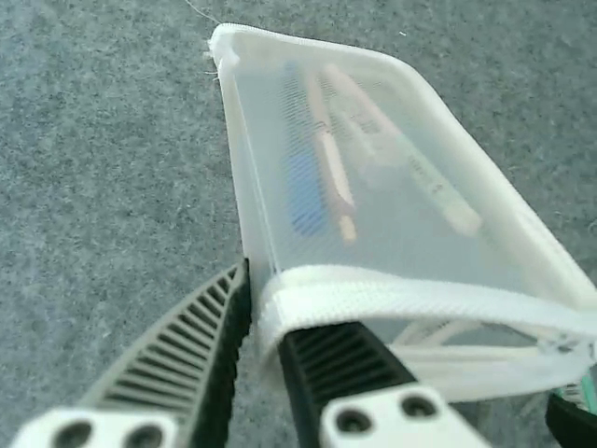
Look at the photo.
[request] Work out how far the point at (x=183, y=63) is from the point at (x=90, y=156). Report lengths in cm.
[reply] 7.2 cm
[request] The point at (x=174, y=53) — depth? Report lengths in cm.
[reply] 23.8 cm
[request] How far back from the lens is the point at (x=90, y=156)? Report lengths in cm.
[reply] 22.6 cm
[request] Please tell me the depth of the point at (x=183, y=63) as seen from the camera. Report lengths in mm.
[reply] 238 mm
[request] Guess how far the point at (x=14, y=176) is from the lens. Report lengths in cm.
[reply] 21.9 cm
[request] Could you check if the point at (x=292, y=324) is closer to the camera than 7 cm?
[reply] No
